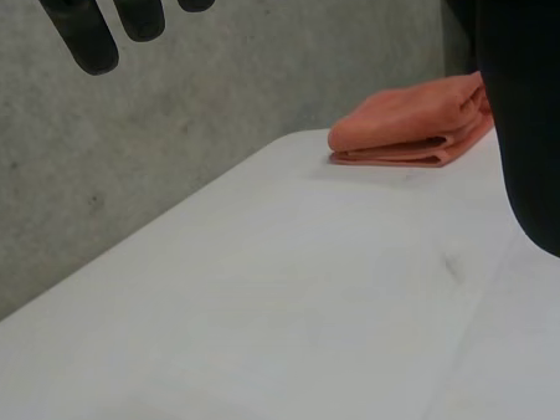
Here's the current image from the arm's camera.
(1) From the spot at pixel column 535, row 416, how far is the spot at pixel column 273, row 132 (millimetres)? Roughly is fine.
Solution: approximately 793 millimeters
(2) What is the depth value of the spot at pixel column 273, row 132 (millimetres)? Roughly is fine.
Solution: approximately 1001 millimeters
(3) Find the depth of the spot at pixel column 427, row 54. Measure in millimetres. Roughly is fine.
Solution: approximately 1538 millimeters
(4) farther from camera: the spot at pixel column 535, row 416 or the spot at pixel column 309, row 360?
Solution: the spot at pixel column 309, row 360
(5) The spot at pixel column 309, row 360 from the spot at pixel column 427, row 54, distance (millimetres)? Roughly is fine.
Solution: approximately 1395 millimeters
